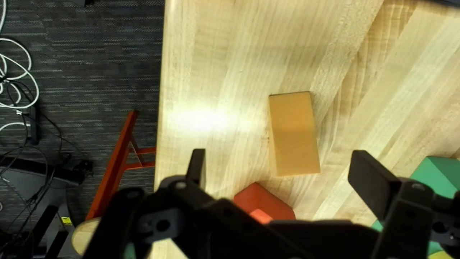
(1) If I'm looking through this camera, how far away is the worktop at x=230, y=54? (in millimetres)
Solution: 220
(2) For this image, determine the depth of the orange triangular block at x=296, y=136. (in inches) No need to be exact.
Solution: 9
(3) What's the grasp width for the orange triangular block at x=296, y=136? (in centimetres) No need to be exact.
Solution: 4
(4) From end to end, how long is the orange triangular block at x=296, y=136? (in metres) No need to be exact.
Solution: 0.07
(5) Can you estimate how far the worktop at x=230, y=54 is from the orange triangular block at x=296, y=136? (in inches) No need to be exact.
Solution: 4
